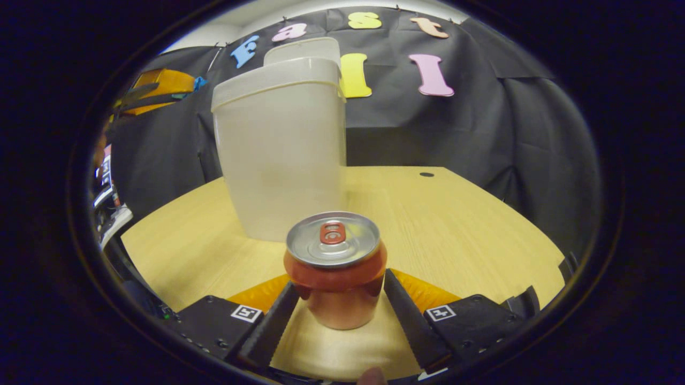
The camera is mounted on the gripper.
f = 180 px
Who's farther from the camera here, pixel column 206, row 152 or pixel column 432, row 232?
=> pixel column 206, row 152
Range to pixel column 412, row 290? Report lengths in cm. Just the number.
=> 9.9
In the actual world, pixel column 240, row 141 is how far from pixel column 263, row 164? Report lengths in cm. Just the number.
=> 5.0
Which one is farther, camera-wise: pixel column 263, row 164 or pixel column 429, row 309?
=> pixel column 263, row 164
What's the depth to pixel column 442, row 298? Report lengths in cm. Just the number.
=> 8.0
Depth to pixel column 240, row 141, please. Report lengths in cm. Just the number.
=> 18.1
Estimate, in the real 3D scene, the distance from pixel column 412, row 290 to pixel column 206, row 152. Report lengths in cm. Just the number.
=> 124.3
